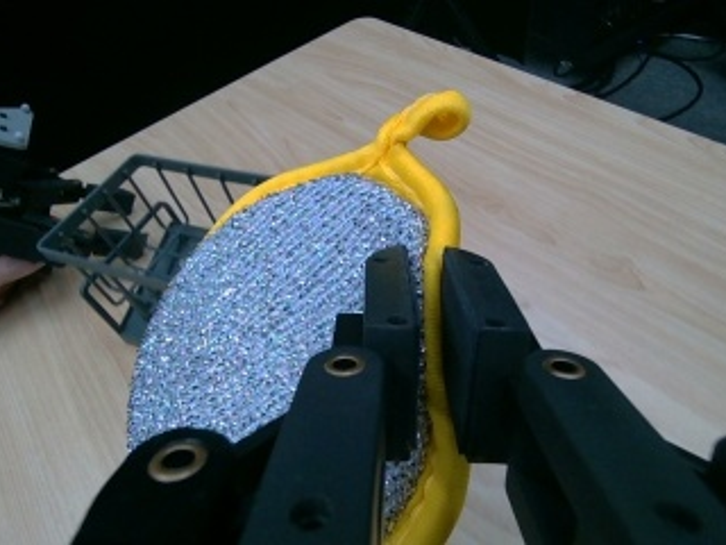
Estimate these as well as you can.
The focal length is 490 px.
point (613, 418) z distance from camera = 5.9 centimeters
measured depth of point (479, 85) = 50.9 centimeters
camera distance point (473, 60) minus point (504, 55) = -91.3 centimeters
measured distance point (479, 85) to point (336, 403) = 51.0 centimeters
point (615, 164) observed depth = 39.9 centimeters
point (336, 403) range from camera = 6.3 centimeters
